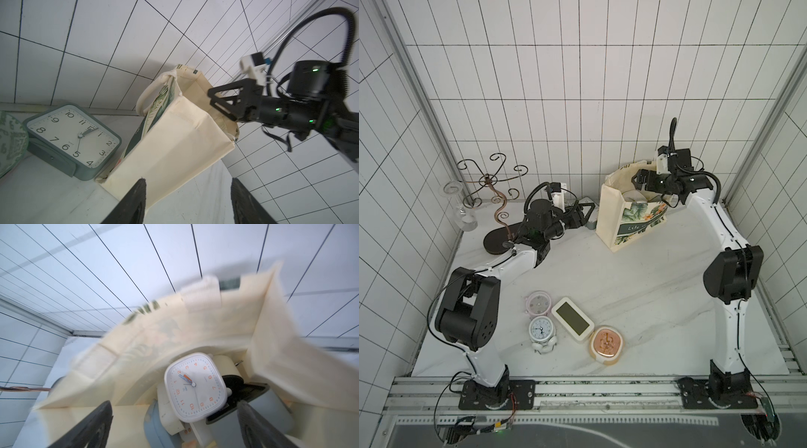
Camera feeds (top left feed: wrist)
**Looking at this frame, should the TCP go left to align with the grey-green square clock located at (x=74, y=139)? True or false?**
True

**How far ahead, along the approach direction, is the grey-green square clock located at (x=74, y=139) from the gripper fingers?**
~5.5 in

